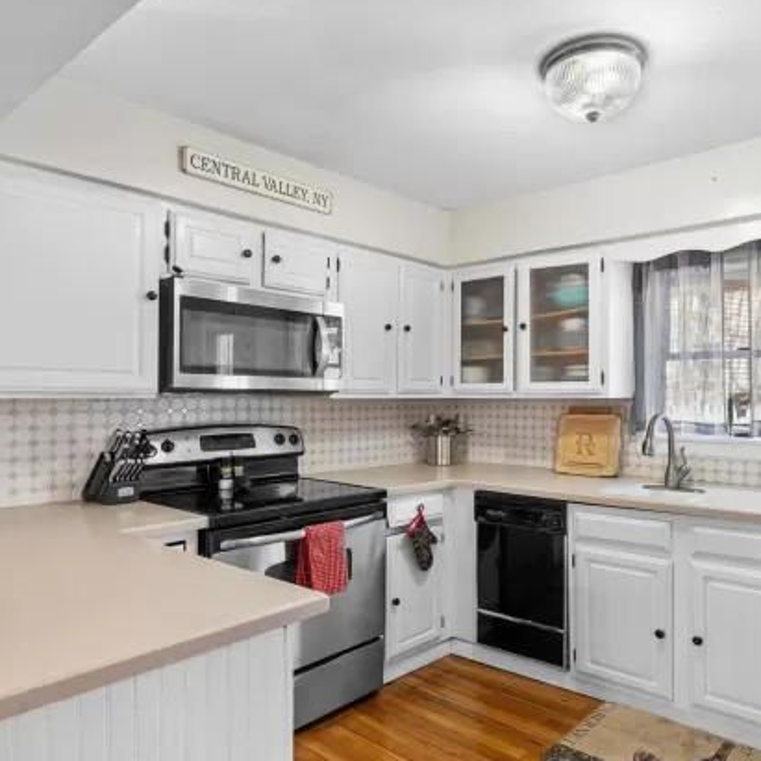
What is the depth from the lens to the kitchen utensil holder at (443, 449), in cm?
395.9
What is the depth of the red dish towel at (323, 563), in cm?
252.1
